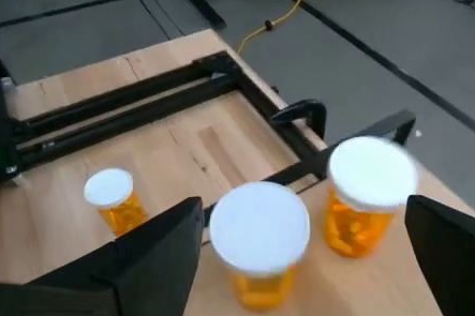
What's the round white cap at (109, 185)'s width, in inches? I'd say 1.8 inches.
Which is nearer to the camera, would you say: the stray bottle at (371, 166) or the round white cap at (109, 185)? The stray bottle is closer.
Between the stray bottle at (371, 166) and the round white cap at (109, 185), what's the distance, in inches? roughly 10.7 inches
